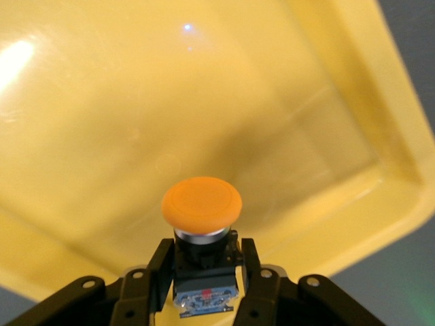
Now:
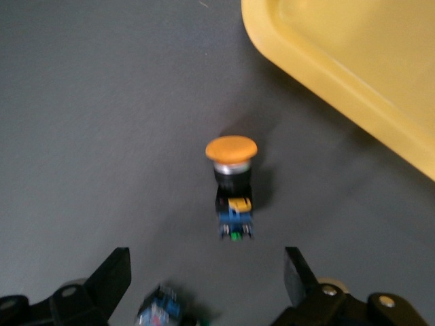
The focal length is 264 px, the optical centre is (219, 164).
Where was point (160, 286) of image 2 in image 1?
out of view
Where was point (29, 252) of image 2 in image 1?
out of view
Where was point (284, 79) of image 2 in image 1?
out of view
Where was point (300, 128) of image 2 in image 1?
out of view
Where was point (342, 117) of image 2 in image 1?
out of view
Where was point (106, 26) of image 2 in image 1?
out of view
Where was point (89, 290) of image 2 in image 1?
on the gripper
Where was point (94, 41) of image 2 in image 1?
out of view
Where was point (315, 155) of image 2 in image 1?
out of view
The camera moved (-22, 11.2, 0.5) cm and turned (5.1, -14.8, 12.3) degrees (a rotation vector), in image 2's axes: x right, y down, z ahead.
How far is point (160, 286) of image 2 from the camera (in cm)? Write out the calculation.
In image 1: out of view, so can't triangulate
Estimated depth ≈ 28.5 cm
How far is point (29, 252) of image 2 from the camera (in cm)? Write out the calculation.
In image 1: out of view, so can't triangulate
Estimated depth ≈ 27.8 cm
